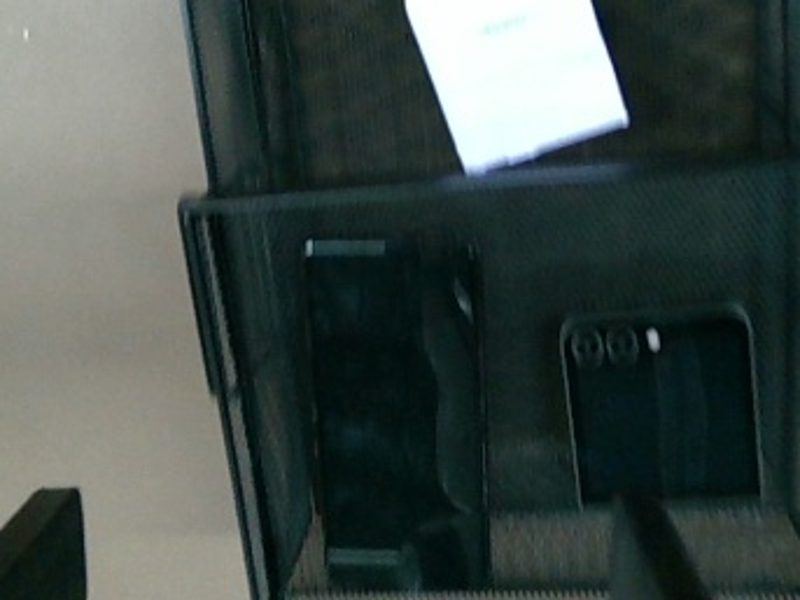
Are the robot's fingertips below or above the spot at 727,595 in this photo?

Above.

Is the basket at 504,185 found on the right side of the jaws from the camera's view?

Yes.

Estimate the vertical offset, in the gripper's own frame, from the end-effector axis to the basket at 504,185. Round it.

Up by 4 centimeters.

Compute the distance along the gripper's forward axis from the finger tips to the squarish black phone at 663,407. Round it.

18 centimeters.

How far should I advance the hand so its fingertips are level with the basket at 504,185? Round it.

17 centimeters.

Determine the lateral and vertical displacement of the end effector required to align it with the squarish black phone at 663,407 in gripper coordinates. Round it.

Right by 11 centimeters, then down by 5 centimeters.

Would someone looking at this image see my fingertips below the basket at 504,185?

Yes.

